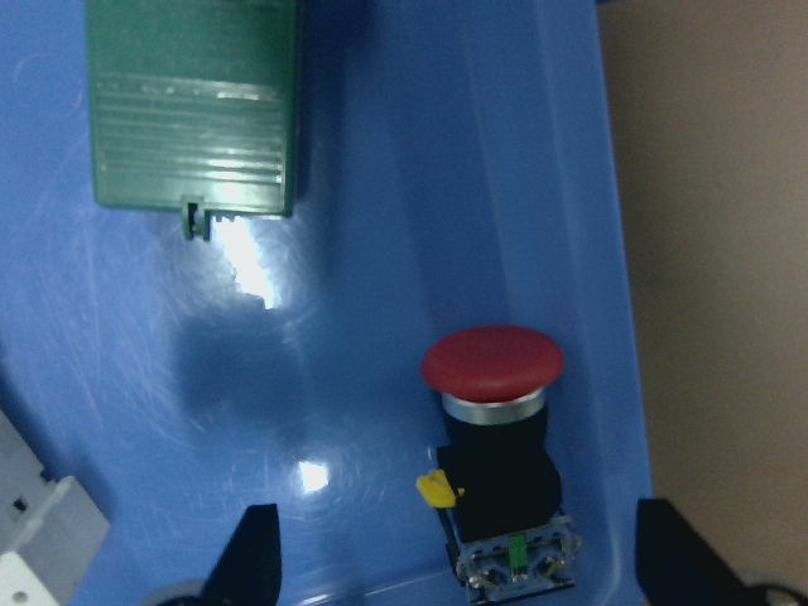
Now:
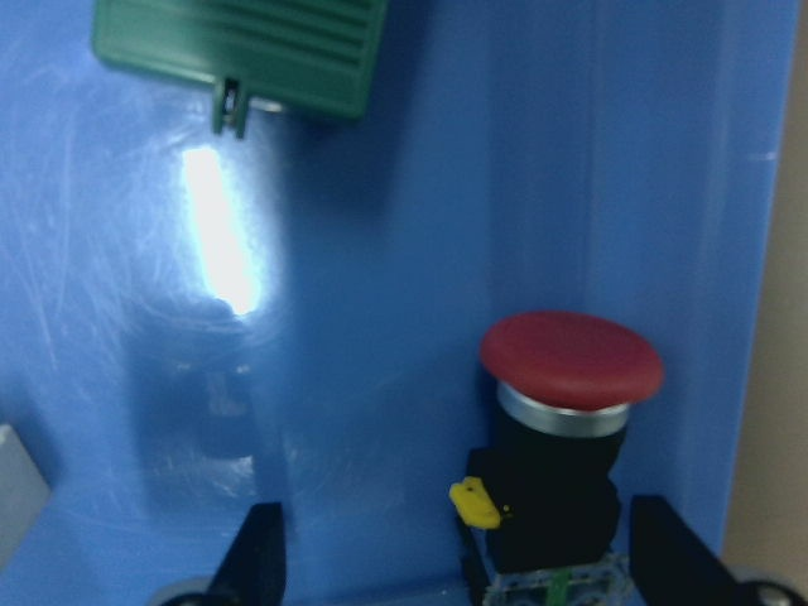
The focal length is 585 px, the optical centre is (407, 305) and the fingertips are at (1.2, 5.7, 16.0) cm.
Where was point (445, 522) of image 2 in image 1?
[429, 514]
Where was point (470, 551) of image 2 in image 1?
[448, 533]
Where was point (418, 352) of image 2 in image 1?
[380, 377]
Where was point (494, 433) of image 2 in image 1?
[453, 433]
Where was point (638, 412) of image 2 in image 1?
[551, 393]
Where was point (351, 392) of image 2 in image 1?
[334, 415]
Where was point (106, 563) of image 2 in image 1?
[159, 578]
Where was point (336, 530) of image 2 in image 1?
[342, 531]
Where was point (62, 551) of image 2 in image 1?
[124, 571]
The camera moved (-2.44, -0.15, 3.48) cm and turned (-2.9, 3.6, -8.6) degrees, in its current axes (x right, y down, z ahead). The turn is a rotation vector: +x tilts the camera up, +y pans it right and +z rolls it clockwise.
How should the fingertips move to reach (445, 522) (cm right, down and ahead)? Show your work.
Same point in image 1: (429, 514)
Lens distortion: small
Without the rotation = (429, 514) rotated by (2.9, -3.6, 8.6) degrees = (363, 480)
Shift in x = 363 - 445 = -82 px
Pixels from centre = 363 - 407 = -44 px
Depth = (focal length × move right - pixels from centre × move ahead) / shift = (585 × (-2.44) - (-44) × 3.48) / (-82) = (-1427.4 - (-153.12)) / (-82) = -1274.28 / (-82) = 15.5 cm
Right of the camera = (x - centre x) × depth / focal length = (445 - 407) × 15.5 / 585 = 1.0 cm
Down from the camera = (y - centre y) × depth / focal length = (522 - 305) × 15.5 / 585 = 5.7 cm
From the fingertips = (right, down, depth) - fingertips = (1.0, 5.7, 15.5) - (1.2, 5.7, 16.0) = (-0.2, 0.0, -0.5) cm
Between the fingers? yes
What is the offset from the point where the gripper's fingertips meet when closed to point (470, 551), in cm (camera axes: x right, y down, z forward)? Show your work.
Same point in image 1: (448, 533)
Lens distortion: small
Without the rotation = (448, 533) rotated by (2.9, -3.6, 8.6) degrees = (379, 500)
Shift in x = 379 - 470 = -91 px
Pixels from centre = 379 - 407 = -28 px
Depth = (focal length × move right - pixels from centre × move ahead) / shift = (585 × (-2.44) - (-28) × 3.48) / (-91) = (-1427.4 - (-97.44)) / (-91) = -1329.96 / (-91) = 14.6 cm
Right of the camera = (x - centre x) × depth / focal length = (470 - 407) × 14.6 / 585 = 1.6 cm
Down from the camera = (y - centre y) × depth / focal length = (551 - 305) × 14.6 / 585 = 6.1 cm
From the fingertips = (right, down, depth) - fingertips = (1.6, 6.1, 14.6) - (1.2, 5.7, 16.0) = (0.4, 0.4, -1.4) cm
Between the fingers? yes
